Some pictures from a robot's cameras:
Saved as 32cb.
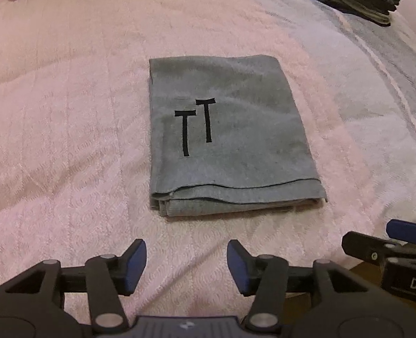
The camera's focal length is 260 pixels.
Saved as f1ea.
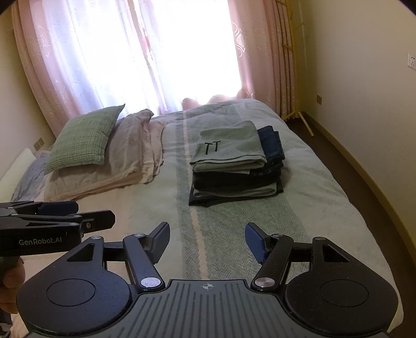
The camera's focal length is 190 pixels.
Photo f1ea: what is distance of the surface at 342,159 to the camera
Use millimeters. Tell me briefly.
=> It's roughly 1455 millimetres from the lens.
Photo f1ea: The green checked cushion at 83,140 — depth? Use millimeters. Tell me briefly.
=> The camera is 779 millimetres from the green checked cushion at 83,140.
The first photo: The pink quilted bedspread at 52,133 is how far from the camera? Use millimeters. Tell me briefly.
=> Somewhere near 339 millimetres.
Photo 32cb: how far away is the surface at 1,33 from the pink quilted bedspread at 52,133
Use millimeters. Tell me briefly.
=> They're about 397 millimetres apart.
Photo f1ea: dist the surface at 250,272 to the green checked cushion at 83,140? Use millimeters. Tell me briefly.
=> It's about 891 millimetres.
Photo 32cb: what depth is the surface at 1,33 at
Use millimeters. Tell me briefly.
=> 424 millimetres from the camera.
